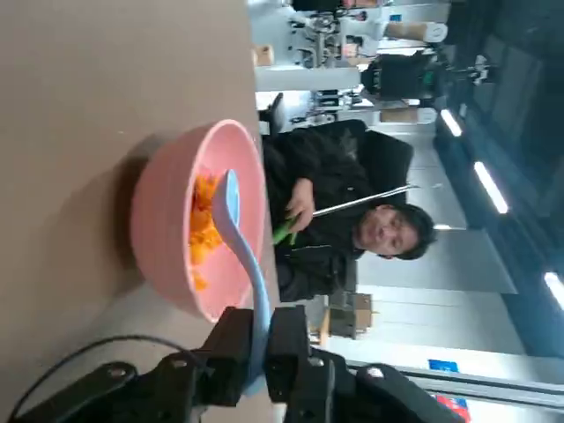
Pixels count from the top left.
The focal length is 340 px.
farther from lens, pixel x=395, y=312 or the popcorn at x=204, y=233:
pixel x=395, y=312
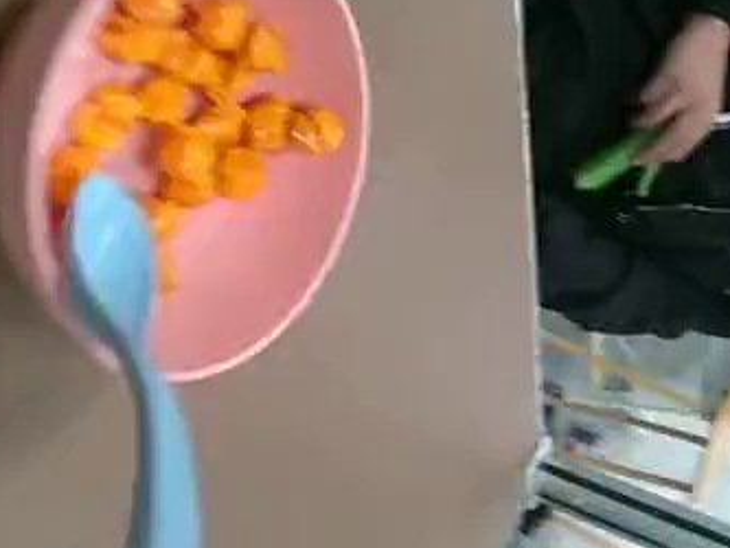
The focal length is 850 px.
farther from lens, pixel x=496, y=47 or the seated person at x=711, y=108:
seated person at x=711, y=108
